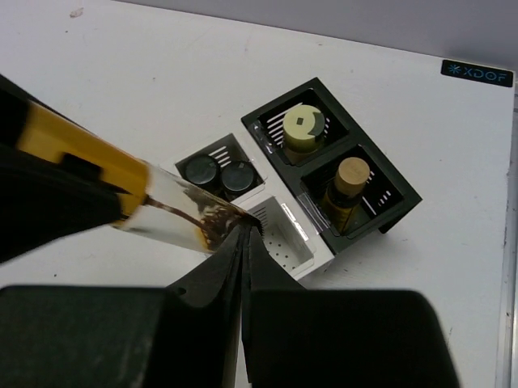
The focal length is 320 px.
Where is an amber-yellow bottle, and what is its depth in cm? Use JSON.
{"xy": [342, 198], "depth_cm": 30.9}
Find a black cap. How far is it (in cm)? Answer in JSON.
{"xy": [238, 174], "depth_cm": 34.2}
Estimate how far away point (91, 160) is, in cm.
14.2
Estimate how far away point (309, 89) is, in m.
0.376
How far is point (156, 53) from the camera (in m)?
0.593
